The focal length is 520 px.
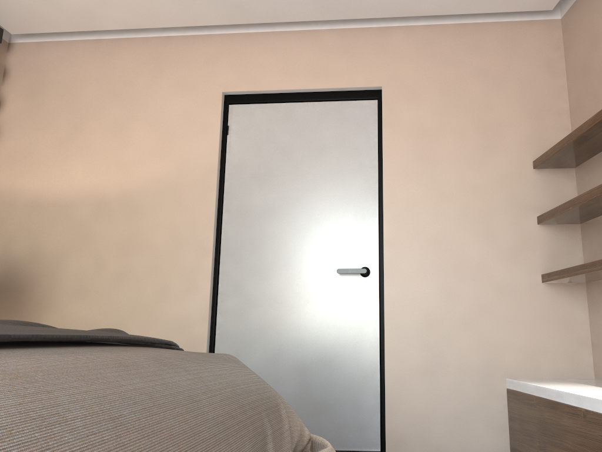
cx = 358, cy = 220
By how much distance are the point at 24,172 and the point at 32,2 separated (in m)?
1.01

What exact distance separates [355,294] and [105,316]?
1.45 m

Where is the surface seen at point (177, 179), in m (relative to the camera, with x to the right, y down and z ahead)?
(-1.09, -0.25, 3.13)

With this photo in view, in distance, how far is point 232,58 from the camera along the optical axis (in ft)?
10.8

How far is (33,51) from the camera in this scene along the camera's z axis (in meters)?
3.41

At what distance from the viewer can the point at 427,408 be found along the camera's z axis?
274 cm

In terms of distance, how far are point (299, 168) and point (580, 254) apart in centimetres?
169

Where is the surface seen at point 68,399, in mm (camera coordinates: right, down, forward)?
(-297, 183, 530)

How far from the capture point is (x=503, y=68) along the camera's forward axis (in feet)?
10.2

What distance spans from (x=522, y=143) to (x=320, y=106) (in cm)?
124

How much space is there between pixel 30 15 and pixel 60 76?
378 mm

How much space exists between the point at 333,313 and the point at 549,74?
1911mm

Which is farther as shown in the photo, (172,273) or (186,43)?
(186,43)

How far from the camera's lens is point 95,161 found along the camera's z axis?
320 cm

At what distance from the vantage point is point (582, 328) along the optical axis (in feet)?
9.09

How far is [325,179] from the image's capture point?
3.12m

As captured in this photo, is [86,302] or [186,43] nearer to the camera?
[86,302]

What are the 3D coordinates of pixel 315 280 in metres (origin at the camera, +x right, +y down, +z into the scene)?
(-0.25, 0.34, 2.99)

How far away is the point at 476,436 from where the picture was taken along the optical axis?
2.70 metres

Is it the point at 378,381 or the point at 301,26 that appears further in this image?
the point at 301,26

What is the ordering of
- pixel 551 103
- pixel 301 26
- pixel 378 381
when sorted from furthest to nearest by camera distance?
pixel 301 26, pixel 551 103, pixel 378 381

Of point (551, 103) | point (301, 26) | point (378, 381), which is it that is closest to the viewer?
point (378, 381)

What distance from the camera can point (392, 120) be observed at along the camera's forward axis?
10.2 ft
